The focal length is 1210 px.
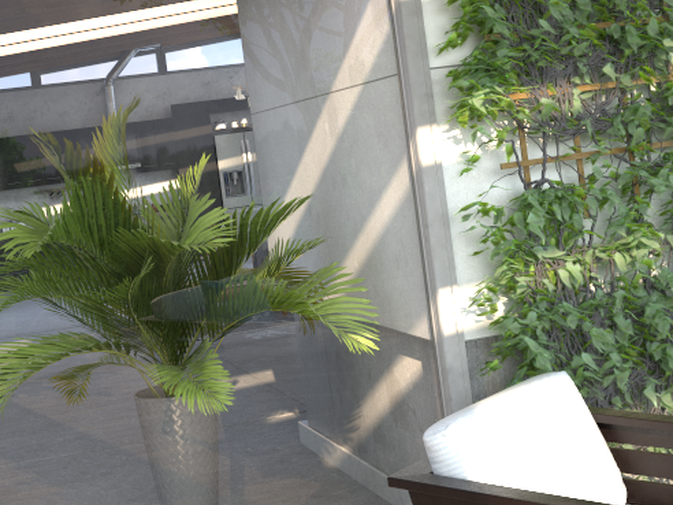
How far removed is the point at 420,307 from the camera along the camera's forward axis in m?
4.20

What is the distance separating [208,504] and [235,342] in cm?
53

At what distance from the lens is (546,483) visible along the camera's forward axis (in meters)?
3.12

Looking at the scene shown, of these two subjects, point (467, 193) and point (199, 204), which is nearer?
point (199, 204)

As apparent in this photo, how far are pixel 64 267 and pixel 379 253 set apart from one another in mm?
1061

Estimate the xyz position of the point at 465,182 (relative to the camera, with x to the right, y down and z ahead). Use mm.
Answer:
(442, -242, 4212)

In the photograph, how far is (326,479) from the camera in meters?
4.12

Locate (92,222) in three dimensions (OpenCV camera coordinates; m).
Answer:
(-0.78, -0.09, 3.83)

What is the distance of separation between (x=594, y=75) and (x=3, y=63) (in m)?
1.98

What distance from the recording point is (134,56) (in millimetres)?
3852

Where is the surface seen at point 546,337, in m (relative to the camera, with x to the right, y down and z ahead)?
(0.69, 0.28, 4.14)

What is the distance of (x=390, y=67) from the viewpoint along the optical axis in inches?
163

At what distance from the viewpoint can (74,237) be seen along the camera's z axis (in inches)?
150

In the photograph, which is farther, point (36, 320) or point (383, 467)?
point (383, 467)

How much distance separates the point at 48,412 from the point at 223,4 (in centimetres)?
143

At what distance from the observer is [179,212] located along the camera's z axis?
392cm

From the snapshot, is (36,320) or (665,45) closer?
(36,320)

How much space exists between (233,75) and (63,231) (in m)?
0.75

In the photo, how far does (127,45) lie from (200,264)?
2.46ft

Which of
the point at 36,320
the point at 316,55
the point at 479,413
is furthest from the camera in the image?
the point at 316,55

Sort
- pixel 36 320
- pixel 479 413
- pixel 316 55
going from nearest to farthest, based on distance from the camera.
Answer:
1. pixel 479 413
2. pixel 36 320
3. pixel 316 55

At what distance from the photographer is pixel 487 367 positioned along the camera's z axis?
412cm

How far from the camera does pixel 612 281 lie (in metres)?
4.23
